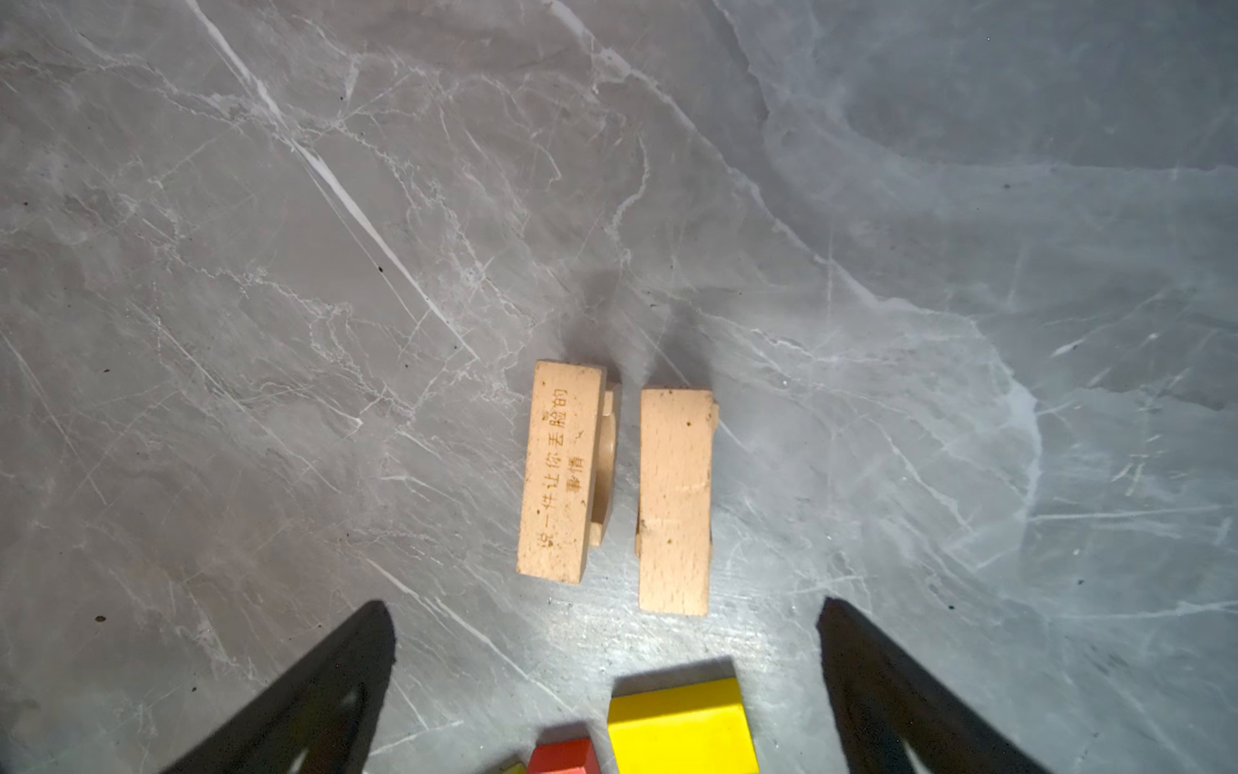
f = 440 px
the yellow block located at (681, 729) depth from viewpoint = 0.186 m
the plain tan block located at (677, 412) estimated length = 0.075 m
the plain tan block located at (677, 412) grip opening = 0.024 m
